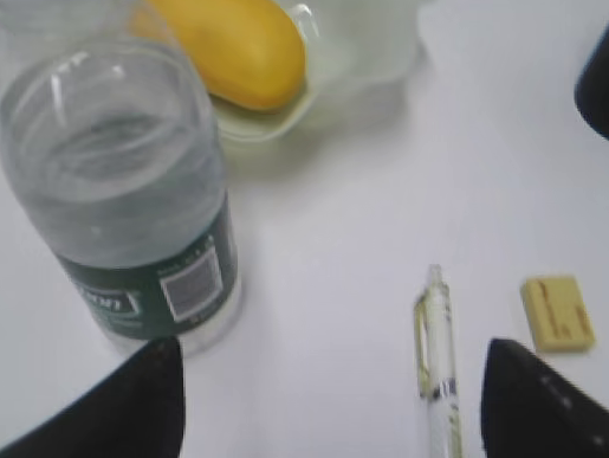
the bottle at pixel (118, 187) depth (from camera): 0.152 metres
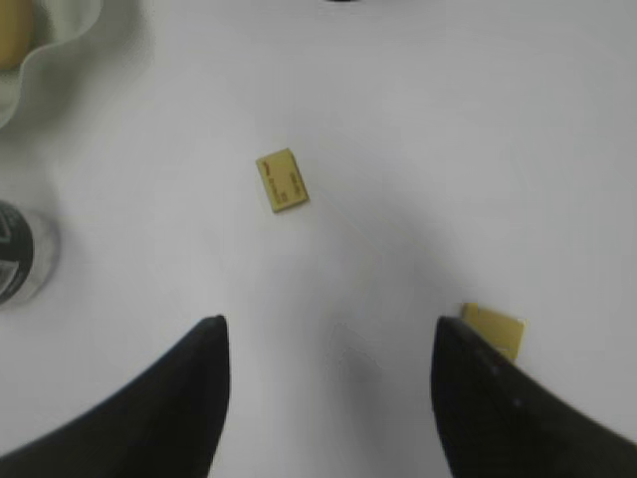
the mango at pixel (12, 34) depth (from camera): 0.275 metres
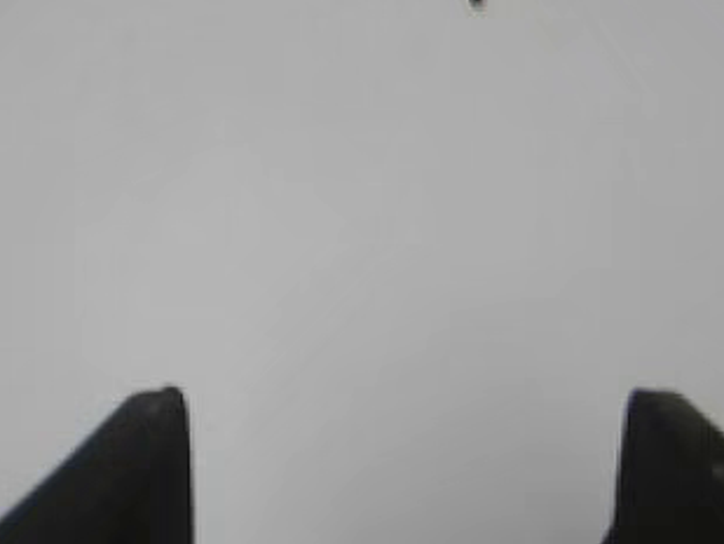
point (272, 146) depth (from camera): 0.365 metres
